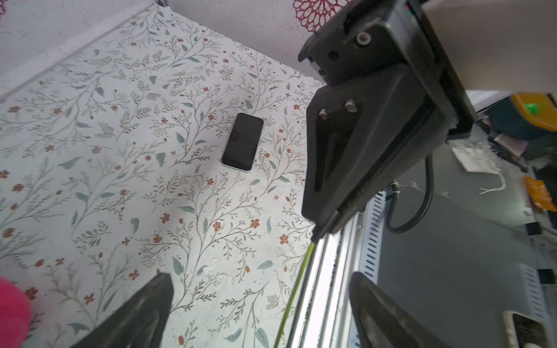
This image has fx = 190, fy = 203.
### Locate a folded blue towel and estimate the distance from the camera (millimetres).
not in view

